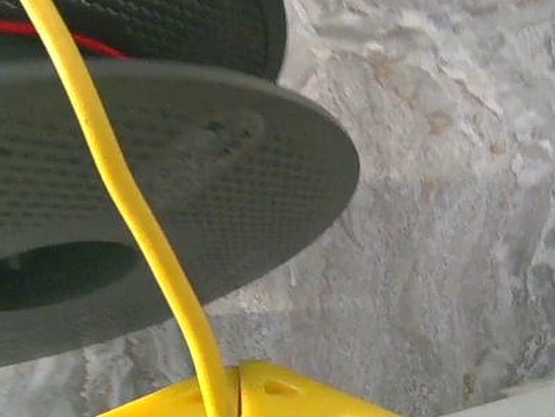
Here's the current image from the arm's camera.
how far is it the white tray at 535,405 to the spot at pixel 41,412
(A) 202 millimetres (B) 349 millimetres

(A) 202 millimetres

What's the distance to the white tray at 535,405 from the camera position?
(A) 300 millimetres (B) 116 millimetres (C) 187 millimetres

(C) 187 millimetres

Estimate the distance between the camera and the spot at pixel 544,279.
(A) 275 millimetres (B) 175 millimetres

(A) 275 millimetres

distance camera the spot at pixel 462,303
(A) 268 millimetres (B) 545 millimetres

(A) 268 millimetres

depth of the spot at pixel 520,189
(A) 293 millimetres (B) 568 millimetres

(A) 293 millimetres

